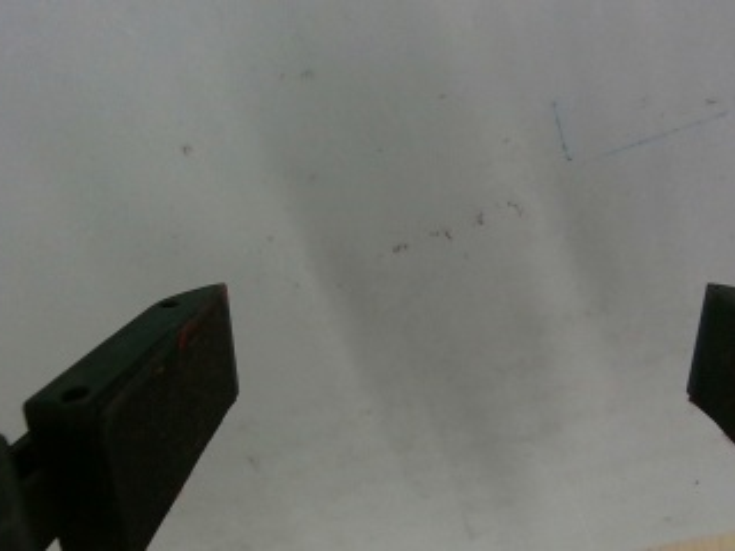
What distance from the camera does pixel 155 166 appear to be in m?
0.132

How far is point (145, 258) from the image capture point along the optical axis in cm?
14.0

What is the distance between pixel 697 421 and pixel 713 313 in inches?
2.68

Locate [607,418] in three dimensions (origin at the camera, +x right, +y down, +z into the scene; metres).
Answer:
(0.068, 0.040, 0.134)

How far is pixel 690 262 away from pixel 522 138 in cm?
5.3

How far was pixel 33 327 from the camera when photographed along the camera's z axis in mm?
153

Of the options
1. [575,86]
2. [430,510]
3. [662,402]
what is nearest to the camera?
[575,86]

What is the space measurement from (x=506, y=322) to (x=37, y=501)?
103mm

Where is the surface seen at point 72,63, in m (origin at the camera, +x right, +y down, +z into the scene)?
(-0.071, -0.051, 0.127)

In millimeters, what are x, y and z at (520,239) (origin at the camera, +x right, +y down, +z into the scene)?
(39, -9, 122)

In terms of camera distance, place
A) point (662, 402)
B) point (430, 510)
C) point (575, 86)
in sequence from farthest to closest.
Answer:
point (430, 510) > point (662, 402) > point (575, 86)

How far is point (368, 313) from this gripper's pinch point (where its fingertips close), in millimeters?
31

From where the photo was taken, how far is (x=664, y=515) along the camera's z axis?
5.55 inches

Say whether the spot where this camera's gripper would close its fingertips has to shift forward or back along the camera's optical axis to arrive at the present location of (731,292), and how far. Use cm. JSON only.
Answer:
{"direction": "back", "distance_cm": 3.3}

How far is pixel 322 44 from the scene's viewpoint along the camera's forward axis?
0.380 feet

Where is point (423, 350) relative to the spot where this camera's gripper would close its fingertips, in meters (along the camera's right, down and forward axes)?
(-0.004, 0.012, 0.025)

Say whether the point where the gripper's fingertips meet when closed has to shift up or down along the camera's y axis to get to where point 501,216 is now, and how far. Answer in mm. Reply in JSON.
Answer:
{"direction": "up", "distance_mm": 23}

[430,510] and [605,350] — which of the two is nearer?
[605,350]

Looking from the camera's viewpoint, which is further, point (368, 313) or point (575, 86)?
point (368, 313)

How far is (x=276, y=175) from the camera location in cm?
12.7

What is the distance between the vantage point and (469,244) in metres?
0.125

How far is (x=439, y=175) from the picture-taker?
0.121 meters

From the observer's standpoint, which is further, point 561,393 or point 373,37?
point 561,393

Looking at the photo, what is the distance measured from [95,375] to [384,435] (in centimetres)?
9.7

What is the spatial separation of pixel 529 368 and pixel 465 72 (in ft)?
0.256

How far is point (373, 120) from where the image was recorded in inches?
4.69

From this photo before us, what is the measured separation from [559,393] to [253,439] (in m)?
0.091
